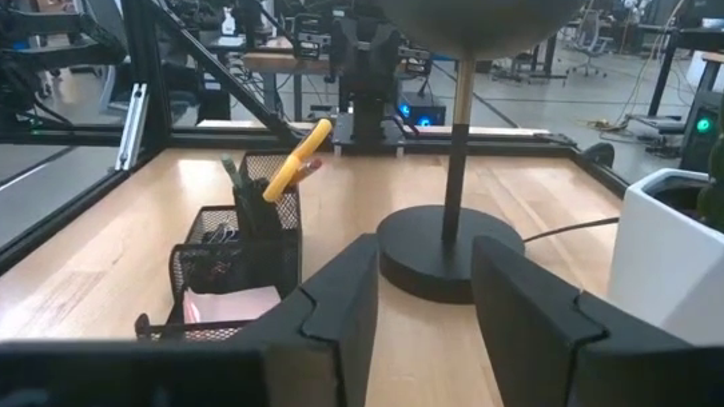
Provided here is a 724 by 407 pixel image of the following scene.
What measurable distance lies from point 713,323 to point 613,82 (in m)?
5.258

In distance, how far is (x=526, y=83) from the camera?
488.3 centimetres

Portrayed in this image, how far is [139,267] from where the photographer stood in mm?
434

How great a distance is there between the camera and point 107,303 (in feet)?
1.261

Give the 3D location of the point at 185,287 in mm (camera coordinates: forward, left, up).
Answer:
(356, 141, -67)

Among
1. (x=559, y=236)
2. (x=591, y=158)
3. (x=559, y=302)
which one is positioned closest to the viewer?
(x=559, y=302)

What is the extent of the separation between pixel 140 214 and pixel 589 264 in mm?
524

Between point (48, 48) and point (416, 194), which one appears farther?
point (48, 48)

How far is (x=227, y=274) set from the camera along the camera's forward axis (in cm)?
36.0

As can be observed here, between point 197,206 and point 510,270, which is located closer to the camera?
point 510,270

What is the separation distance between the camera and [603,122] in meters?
3.594

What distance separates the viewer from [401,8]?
0.321 m

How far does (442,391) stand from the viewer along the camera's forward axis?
0.301 metres

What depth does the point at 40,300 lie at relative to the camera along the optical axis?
1.264 feet

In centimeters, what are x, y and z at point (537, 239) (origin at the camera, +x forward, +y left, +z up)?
(50.1, -20.9, -4.3)

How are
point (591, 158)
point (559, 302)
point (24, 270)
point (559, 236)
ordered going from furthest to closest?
point (591, 158) > point (559, 236) > point (24, 270) > point (559, 302)

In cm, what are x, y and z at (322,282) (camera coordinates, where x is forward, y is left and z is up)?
(7.7, 0.7, -1.4)

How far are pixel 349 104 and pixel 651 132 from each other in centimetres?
361.6

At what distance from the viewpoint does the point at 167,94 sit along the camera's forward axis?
0.761 meters

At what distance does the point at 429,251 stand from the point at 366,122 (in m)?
0.388

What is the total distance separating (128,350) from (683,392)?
49 mm

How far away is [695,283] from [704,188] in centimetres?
6.9

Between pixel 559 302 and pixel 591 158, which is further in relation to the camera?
pixel 591 158
